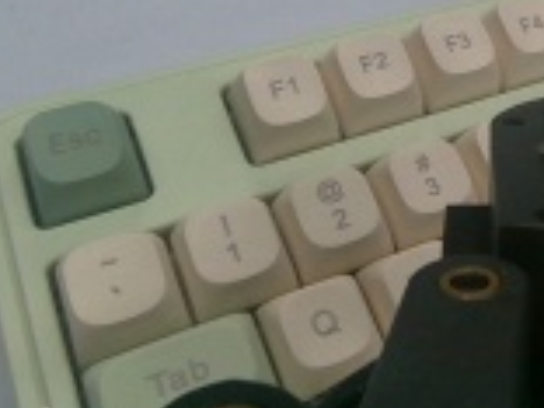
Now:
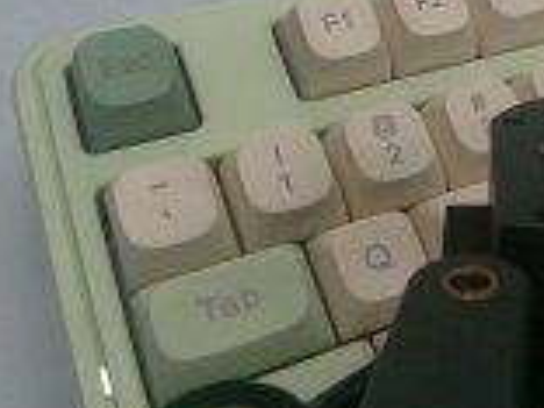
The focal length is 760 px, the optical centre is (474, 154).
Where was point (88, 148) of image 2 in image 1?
[39, 222]
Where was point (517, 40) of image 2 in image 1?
[463, 95]
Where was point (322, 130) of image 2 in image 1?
[269, 196]
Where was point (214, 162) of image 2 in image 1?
[164, 232]
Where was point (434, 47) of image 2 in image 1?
[380, 107]
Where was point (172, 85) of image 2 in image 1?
[121, 159]
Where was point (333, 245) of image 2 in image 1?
[281, 312]
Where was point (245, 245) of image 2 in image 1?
[196, 315]
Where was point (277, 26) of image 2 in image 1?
[227, 91]
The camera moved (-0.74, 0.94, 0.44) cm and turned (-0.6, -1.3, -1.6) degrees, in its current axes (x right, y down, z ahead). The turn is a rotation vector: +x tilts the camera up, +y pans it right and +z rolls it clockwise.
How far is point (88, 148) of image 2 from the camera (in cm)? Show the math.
In image 1: (39, 222)
Lens distortion: small
With the camera's turn undone = (39, 222) rotated by (0.6, 1.3, 1.6) degrees = (60, 201)
Disparity in y = 201 - 148 = 53 px
Pixels from centre = 201 - 154 = 47 px
Depth = (focal length × move down - pixels from centre × move ahead) / disparity = (760 × 0.94 - 47 × 0.44) / 53 = (714.4 - 20.68) / 53 = 693.72 / 53 = 13.1 cm
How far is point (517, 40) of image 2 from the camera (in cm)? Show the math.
In image 1: (463, 95)
Lens distortion: small
With the camera's turn undone = (463, 95) rotated by (0.6, 1.3, 1.6) degrees = (482, 87)
Disparity in y = 87 - 40 = 47 px
Pixels from centre = 87 - 154 = -67 px
Depth = (focal length × move down - pixels from centre × move ahead) / disparity = (760 × 0.94 - (-67) × 0.44) / 47 = (714.4 - (-29.48)) / 47 = 743.88 / 47 = 15.8 cm
